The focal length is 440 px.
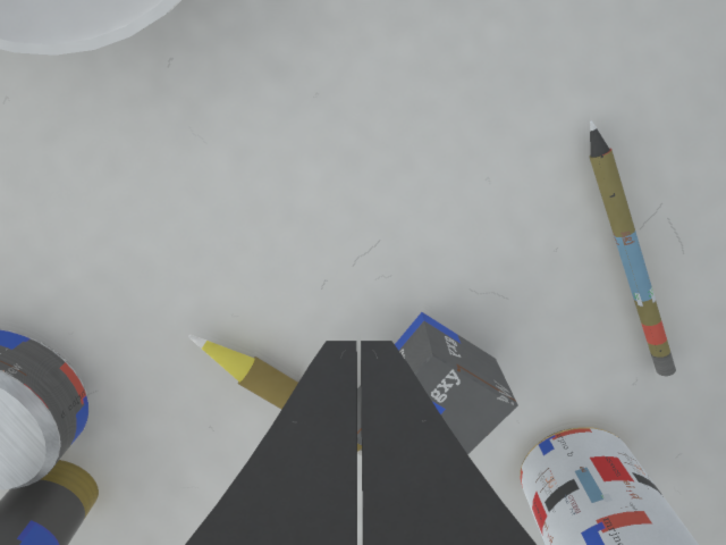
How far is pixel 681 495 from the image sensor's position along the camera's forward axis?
0.922 ft

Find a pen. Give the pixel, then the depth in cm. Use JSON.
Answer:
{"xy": [630, 251], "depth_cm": 20.7}

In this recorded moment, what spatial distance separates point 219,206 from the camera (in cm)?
20.8

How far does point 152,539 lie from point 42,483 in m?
0.09

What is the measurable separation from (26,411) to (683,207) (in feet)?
1.08

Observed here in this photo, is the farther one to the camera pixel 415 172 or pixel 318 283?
pixel 318 283

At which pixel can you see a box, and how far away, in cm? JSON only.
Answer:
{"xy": [455, 380], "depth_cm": 19.8}

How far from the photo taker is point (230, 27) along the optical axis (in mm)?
179

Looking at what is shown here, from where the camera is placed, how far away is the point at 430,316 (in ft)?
0.76

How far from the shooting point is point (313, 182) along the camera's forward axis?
204 mm

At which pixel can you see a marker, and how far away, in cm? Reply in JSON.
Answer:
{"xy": [253, 374], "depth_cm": 22.7}

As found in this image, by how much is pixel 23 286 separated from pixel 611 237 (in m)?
0.30

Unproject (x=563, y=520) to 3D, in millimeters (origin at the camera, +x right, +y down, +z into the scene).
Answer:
(100, 123, 219)

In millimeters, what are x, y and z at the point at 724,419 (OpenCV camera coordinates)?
(211, 86, 257)

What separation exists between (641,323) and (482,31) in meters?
0.16

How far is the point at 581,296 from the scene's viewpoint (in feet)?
0.74

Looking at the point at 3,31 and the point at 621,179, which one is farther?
the point at 621,179

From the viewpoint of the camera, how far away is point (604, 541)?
198 mm

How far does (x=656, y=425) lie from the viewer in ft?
0.85

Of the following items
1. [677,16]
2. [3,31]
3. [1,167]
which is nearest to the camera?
[3,31]
